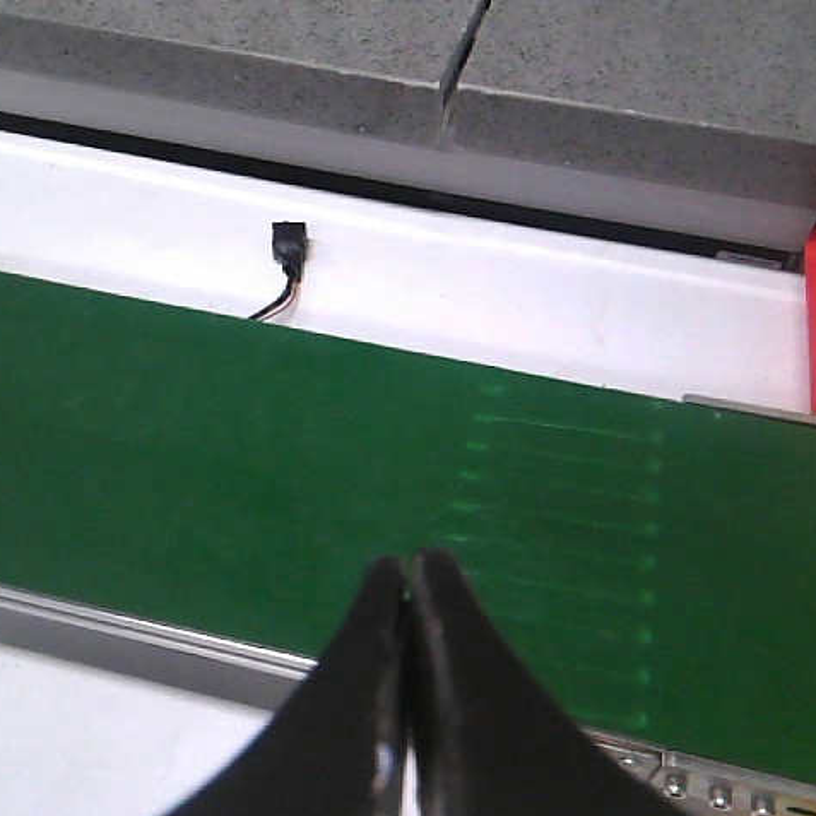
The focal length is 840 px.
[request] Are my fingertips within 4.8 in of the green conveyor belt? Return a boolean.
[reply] false
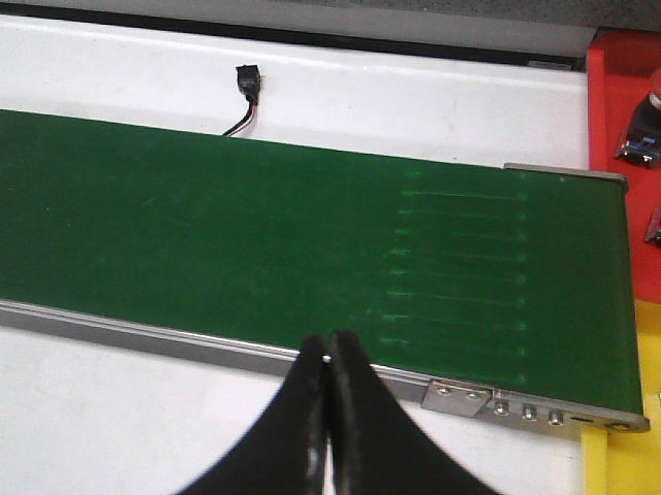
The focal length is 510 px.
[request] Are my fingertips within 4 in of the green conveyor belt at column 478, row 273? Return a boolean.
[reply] false
